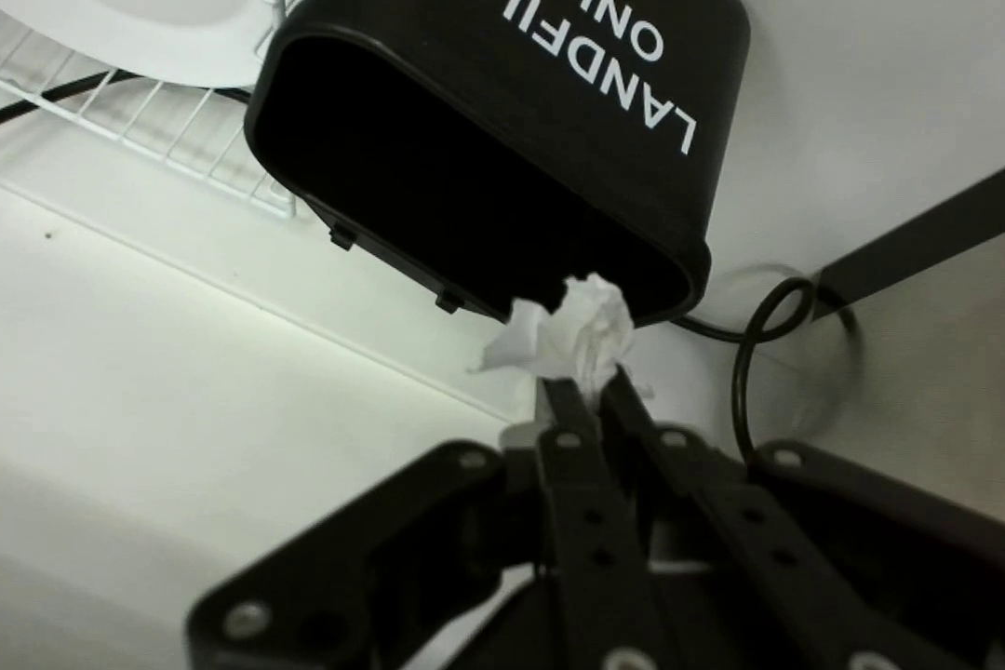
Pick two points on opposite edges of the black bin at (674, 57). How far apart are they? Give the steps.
True span ≈ 19.9 cm
Edges: (261, 163), (721, 163)
Span in the image = 721 − 261 = 460 px
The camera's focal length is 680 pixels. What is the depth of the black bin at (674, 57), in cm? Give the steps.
Distance = focal length × true span ÷ span in the image = 680 × 19.9 ÷ 460 = 29.4 cm
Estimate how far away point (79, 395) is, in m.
0.491
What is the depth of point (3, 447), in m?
0.473
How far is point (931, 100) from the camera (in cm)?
34.1
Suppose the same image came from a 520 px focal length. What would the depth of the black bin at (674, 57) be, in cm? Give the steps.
Distance = focal length × true span ÷ span in the image = 520 × 19.9 ÷ 460 = 22.5 cm
